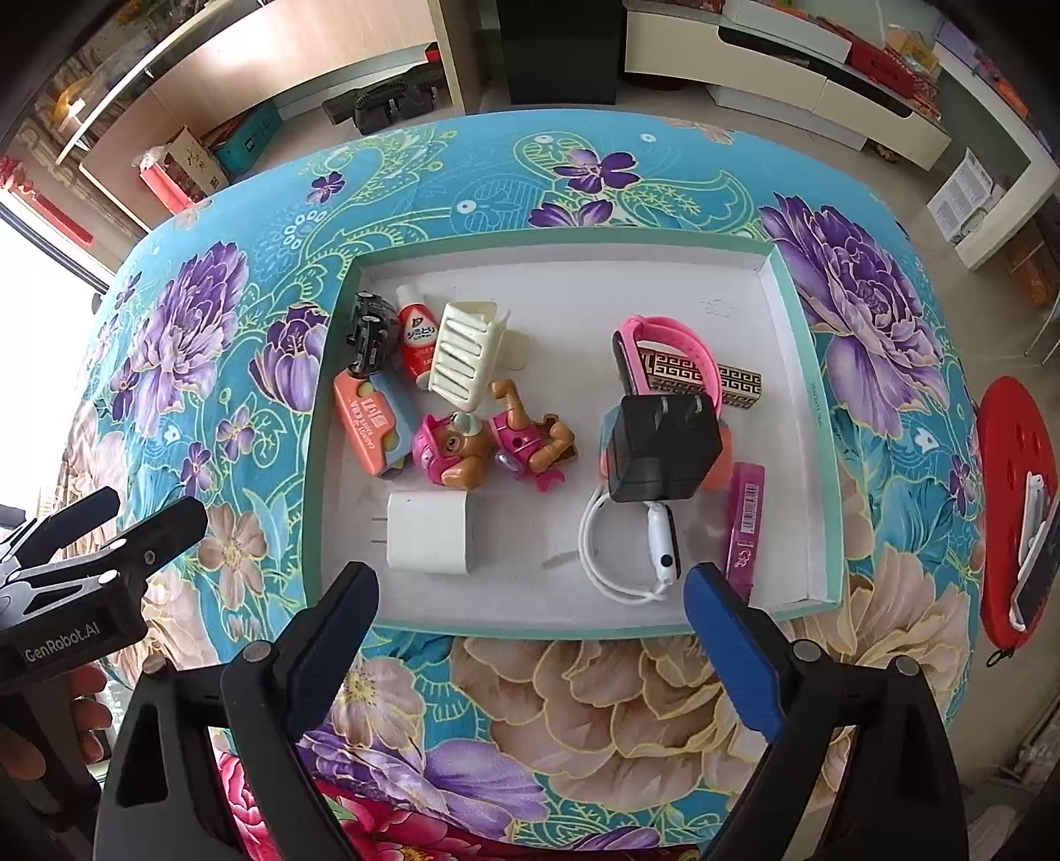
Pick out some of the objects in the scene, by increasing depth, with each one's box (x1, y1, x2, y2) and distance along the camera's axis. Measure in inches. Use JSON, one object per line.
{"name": "black power adapter", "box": [606, 394, 723, 502], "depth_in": 5.7}
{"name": "white power adapter", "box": [387, 489, 471, 574], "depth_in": 7.6}
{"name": "pink dog toy figure", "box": [412, 412, 494, 490], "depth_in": 7.6}
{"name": "pink wristband", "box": [617, 315, 722, 415], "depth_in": 7.7}
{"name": "pink wristband", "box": [726, 462, 765, 603], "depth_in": 7.7}
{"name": "white cable loop", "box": [578, 485, 666, 605], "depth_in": 7.8}
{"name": "pink dog toy figure", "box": [490, 379, 576, 492], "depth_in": 7.8}
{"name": "orange and blue box", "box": [333, 368, 422, 477], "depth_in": 8.4}
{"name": "red and white tube", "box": [396, 284, 439, 390], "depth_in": 8.9}
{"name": "shallow white box", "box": [307, 228, 843, 638], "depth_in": 9.6}

